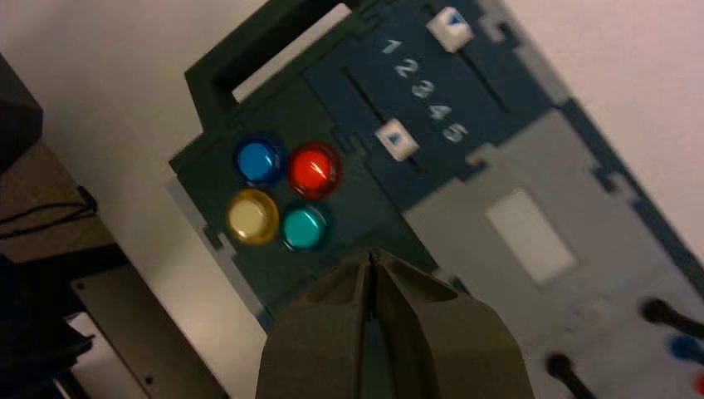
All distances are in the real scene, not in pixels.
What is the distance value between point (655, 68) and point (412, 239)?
0.226 metres

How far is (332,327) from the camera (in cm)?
7.7

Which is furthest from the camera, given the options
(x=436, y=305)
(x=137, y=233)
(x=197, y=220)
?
(x=137, y=233)

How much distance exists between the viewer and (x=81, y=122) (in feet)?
1.068

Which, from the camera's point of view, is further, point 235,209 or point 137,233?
point 137,233

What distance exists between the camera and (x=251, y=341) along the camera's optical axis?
309mm

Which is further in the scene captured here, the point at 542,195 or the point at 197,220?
the point at 197,220

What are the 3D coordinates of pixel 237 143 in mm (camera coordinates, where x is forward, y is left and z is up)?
(211, 66, 35)

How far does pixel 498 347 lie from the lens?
70mm

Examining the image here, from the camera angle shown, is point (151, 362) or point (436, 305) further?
point (151, 362)

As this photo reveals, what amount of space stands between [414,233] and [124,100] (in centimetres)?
28.9

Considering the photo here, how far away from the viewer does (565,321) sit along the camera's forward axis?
0.619ft

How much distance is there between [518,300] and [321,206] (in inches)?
4.75

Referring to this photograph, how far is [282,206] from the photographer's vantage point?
0.210m

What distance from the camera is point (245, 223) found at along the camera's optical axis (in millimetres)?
205

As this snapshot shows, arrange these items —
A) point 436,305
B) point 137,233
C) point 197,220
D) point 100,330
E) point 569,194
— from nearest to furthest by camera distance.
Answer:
point 436,305 < point 569,194 < point 197,220 < point 137,233 < point 100,330

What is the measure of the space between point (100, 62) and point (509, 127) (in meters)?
0.350

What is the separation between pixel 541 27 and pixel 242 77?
8.74 inches

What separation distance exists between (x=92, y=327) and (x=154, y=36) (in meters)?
0.338

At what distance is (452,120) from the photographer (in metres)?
0.192

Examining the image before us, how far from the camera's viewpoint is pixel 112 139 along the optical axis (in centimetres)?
32.2

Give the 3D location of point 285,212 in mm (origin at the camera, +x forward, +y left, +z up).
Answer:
(207, 36, -6)

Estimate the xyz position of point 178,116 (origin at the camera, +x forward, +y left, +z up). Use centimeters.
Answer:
(31.1, 14.8, 7.5)
